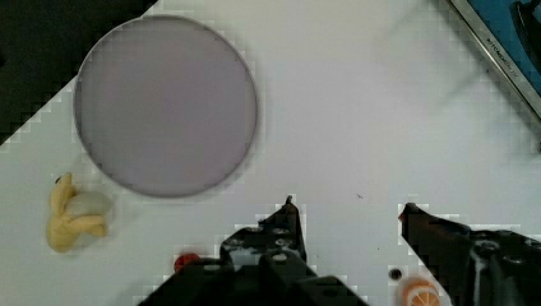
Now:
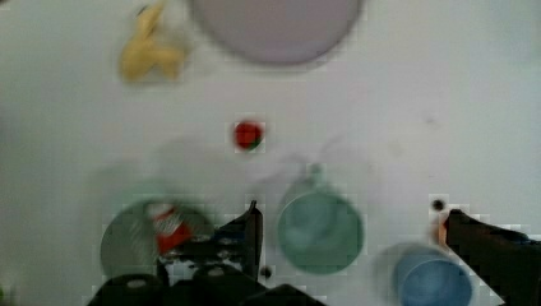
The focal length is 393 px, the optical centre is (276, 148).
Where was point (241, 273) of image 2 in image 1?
on the gripper
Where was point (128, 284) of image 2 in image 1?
on the gripper
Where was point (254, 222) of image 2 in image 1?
on the gripper
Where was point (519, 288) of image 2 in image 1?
on the gripper
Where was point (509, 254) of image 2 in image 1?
on the gripper
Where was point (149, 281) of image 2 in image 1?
on the gripper
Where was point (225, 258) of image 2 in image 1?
on the gripper
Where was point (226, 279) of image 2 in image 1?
on the gripper
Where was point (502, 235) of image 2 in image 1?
on the gripper
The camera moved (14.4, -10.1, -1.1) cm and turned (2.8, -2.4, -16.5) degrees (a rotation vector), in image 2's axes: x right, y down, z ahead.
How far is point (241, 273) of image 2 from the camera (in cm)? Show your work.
In image 1: it moves with the camera, so can't triangulate
Estimated depth ≈ 10.3 cm
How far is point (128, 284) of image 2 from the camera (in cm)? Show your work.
In image 1: it moves with the camera, so can't triangulate
Estimated depth ≈ 9.6 cm
